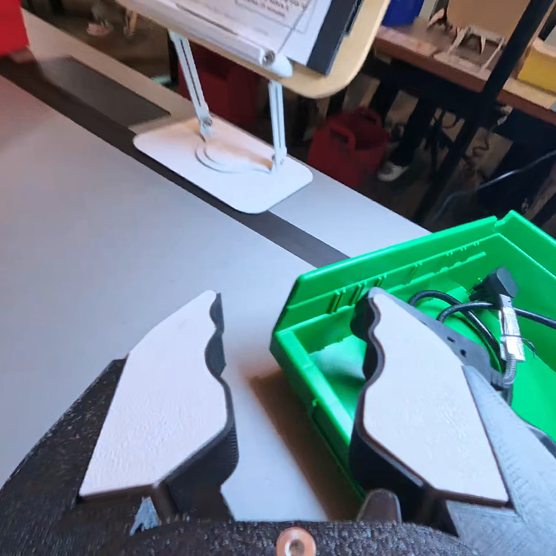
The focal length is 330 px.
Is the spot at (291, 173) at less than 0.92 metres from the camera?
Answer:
yes
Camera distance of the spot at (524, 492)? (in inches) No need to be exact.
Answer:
approximately 2 inches
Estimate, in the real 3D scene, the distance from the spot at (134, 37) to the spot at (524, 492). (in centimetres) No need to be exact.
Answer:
approximately 380 centimetres
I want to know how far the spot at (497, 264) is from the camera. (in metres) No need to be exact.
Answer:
approximately 0.37 metres
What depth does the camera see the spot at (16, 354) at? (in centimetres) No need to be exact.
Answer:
approximately 27 centimetres
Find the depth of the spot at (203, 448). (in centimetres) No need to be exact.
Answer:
approximately 7 centimetres
